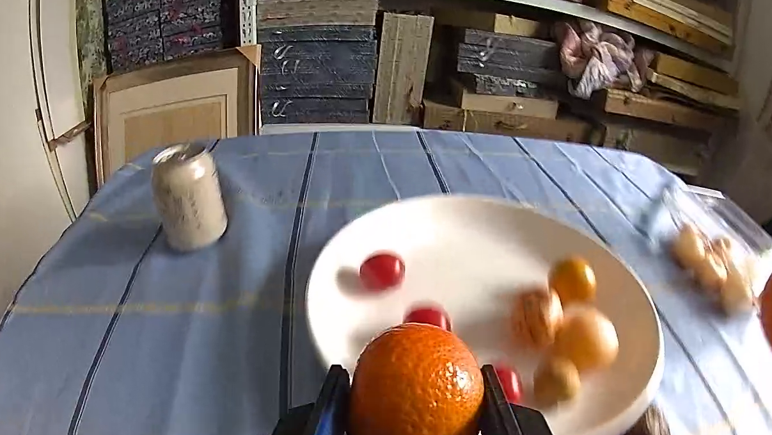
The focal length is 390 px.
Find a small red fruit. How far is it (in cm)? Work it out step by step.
Position in the image: (380, 271)
Endpoints: (359, 271), (404, 271)
Span in the image = 404 − 359 = 45 px
Real span ≈ 3.3 cm
Distance = focal length × real span ÷ span in the image = 390 × 3.3 ÷ 45 = 28.6 cm
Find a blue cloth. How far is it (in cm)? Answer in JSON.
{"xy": [132, 352], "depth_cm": 23.6}
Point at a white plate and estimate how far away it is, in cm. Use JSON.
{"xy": [469, 254], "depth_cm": 34.3}
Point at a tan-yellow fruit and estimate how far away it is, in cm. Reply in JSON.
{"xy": [587, 337], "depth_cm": 23.4}
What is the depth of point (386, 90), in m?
1.213
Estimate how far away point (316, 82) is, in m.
1.161
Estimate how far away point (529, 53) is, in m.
1.133
